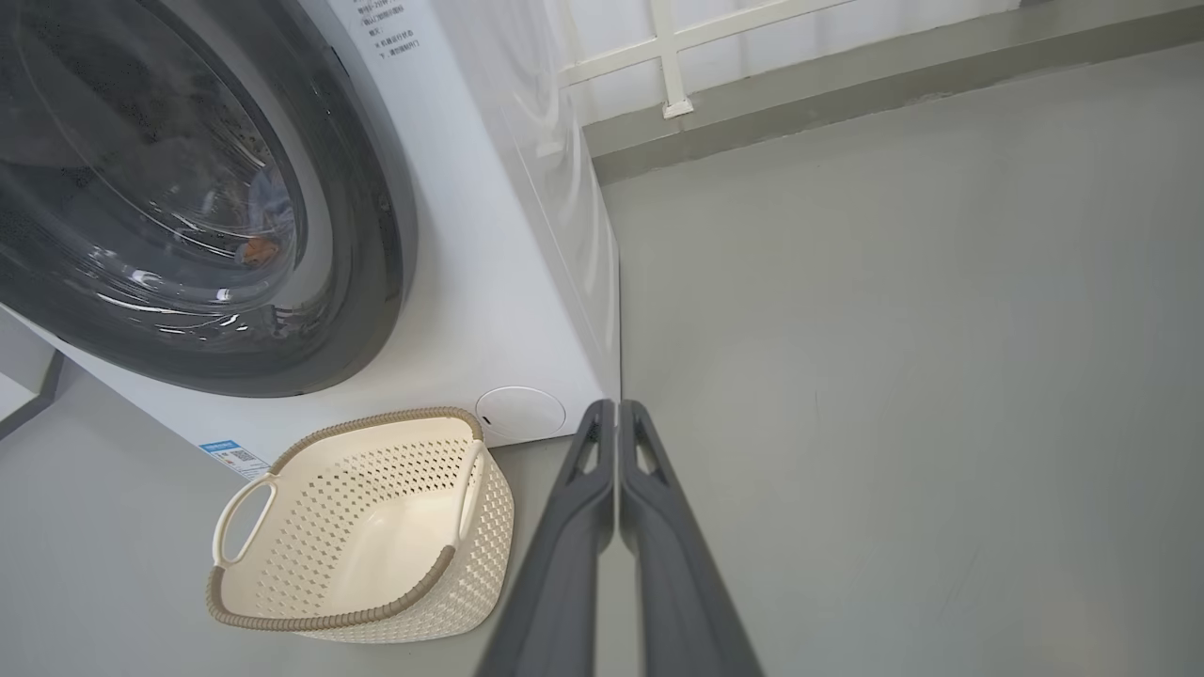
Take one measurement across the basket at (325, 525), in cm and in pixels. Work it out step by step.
Actual span ≈ 30.3 cm
Edges: (217, 525), (512, 525)
Apparent span = 512 - 217 = 295 px
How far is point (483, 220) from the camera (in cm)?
36.0
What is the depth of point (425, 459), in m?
0.538
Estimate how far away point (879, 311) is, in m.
0.554
